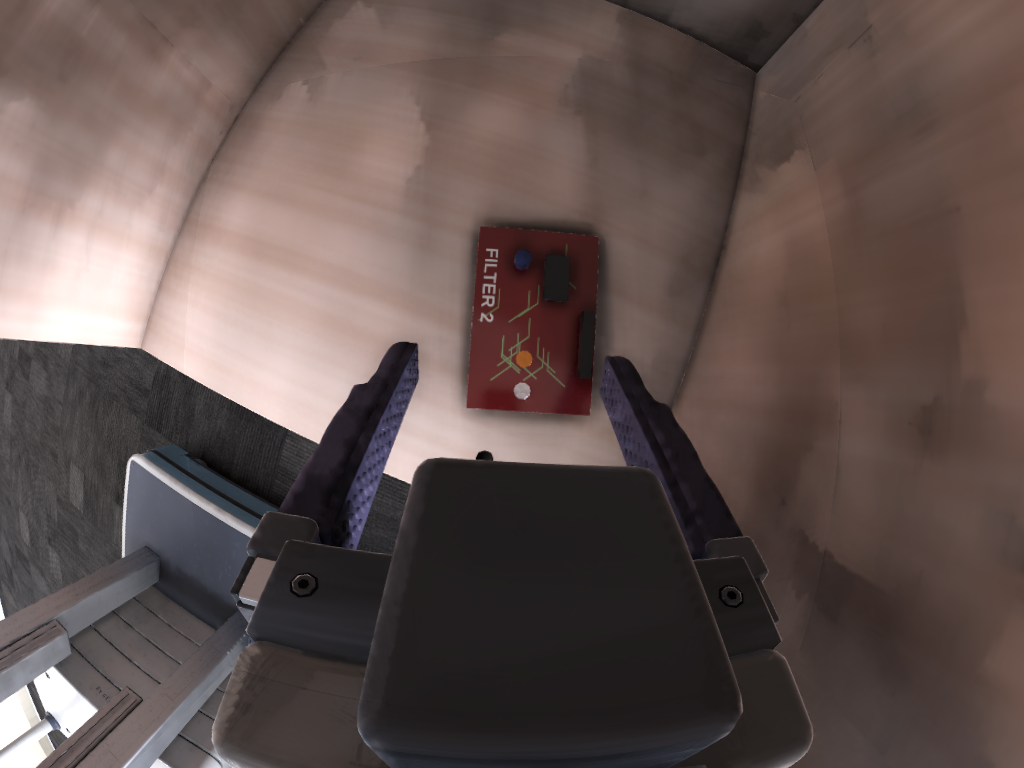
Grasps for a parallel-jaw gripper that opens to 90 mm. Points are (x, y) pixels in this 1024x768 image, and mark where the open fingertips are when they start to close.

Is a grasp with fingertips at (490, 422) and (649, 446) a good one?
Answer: No

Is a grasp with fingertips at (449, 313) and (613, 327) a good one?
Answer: Yes

